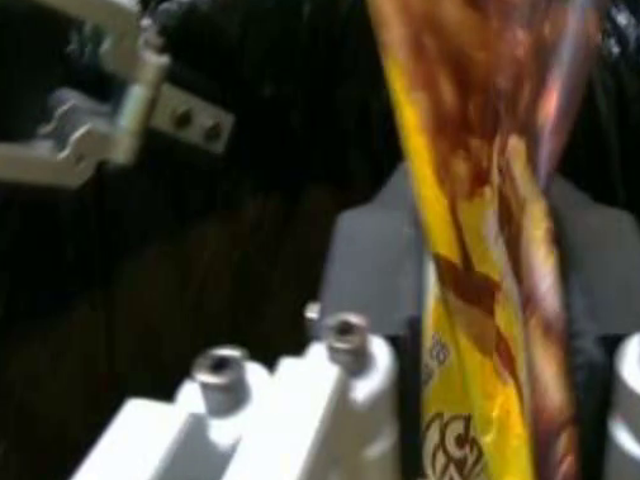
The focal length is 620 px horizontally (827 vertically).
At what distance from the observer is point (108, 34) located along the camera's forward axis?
16.4 cm

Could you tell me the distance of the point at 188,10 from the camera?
0.607ft

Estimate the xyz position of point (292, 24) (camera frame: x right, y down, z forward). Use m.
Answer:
(-0.008, -0.049, 0.192)

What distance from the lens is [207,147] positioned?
7.91 inches

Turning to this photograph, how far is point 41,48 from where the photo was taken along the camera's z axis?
0.151 metres

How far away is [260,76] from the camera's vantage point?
0.198 meters

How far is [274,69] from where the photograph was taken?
0.197 meters

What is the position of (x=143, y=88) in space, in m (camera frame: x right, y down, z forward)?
(-0.046, -0.031, 0.176)

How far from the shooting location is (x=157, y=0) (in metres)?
0.187

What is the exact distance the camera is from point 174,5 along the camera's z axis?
0.605 ft

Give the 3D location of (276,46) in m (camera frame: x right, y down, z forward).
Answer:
(-0.013, -0.045, 0.194)

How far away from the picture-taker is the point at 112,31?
163 mm

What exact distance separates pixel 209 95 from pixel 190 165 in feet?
0.066
